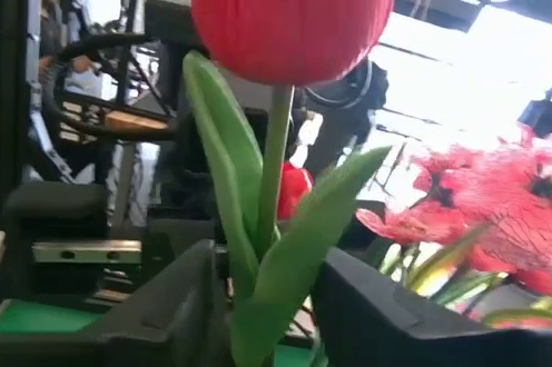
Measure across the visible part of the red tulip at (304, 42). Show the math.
Physical size ≈ 3.6 cm
Edge pixels: (204, 42), (376, 42)
Apparent size = 376 - 204 = 172 px
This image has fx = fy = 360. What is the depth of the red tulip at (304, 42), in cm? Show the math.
Depth = focal length × physical size / apparent size = 360 × 3.6 / 172 = 7.5 cm
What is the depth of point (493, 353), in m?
0.043
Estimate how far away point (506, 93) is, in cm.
406.1
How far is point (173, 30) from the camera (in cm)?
19.1
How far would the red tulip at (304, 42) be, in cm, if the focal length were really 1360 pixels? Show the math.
Depth = focal length × physical size / apparent size = 1360 × 3.6 / 172 = 28.5 cm
